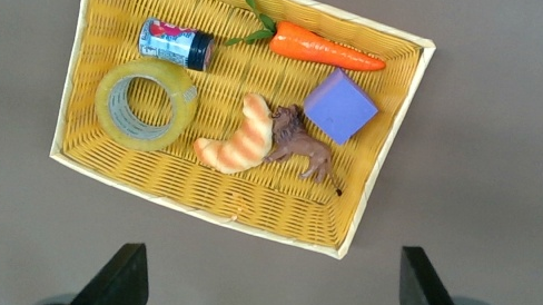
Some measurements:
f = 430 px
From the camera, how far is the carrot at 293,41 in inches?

20.0 in.

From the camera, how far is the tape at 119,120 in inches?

21.0 in.

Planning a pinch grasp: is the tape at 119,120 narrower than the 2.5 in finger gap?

No.

